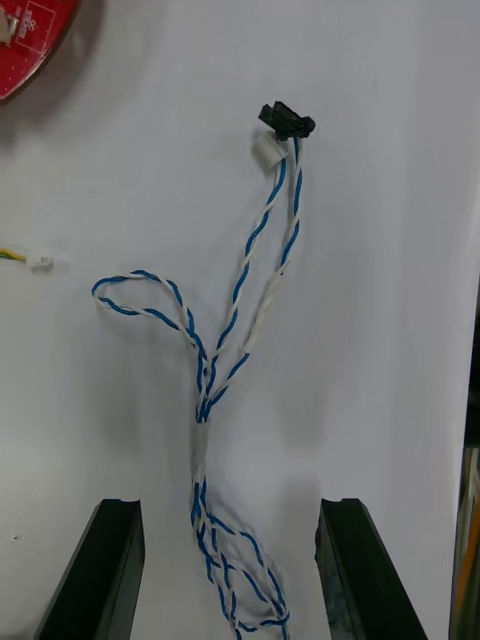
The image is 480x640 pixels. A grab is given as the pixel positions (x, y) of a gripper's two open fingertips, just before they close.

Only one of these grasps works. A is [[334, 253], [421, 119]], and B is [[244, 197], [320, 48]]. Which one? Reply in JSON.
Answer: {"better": "B", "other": "misses"}

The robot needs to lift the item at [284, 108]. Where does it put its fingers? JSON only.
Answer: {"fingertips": [[262, 178], [306, 71]]}

